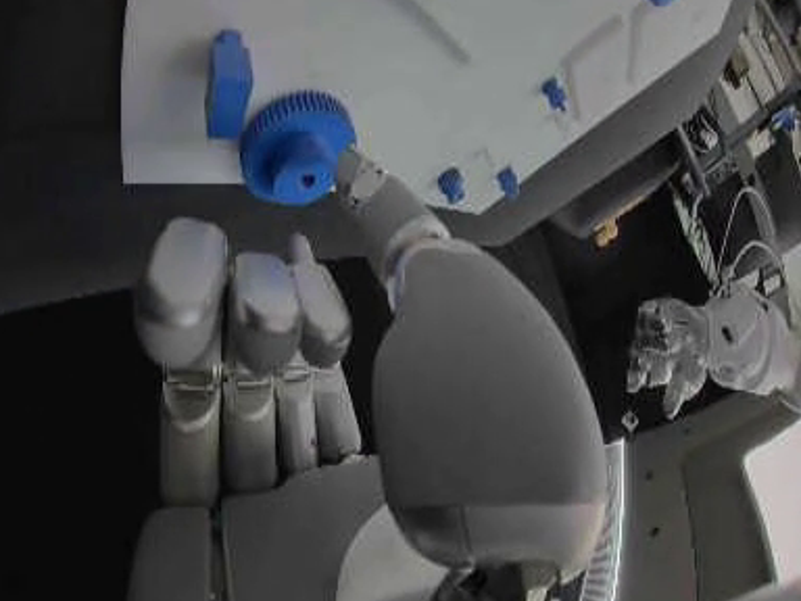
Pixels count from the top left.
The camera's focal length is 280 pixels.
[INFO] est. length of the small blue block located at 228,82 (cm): 3.1
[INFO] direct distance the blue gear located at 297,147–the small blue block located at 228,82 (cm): 5.0
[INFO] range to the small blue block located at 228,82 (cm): 6.7
